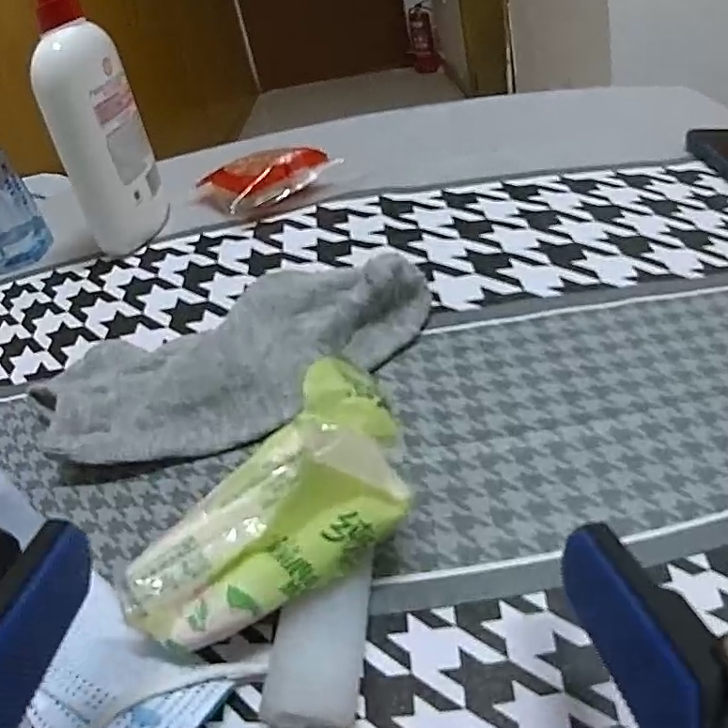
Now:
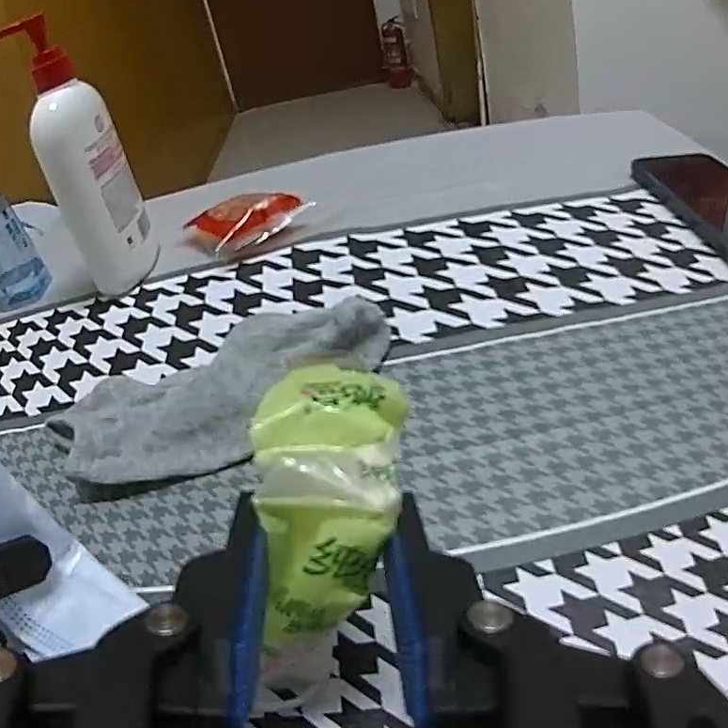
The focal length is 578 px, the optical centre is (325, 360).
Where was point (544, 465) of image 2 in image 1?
[616, 457]
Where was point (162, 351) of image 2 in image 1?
[166, 315]
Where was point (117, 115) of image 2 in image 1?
[138, 90]
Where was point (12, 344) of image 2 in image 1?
[5, 307]
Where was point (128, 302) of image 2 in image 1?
[132, 262]
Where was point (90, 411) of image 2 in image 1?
[79, 379]
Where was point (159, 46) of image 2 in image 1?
[182, 23]
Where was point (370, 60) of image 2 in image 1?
[396, 44]
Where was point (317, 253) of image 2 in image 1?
[345, 212]
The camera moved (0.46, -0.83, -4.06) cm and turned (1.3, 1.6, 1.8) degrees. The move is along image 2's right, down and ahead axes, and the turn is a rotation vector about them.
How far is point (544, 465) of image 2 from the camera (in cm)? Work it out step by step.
Same point in image 1: (616, 457)
Lens distortion: too large to triangulate
Depth by eye ≈ 20.5 cm
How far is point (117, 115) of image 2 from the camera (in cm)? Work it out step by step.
Same point in image 1: (138, 90)
Lens distortion: too large to triangulate
Depth by eye ≈ 171.3 cm
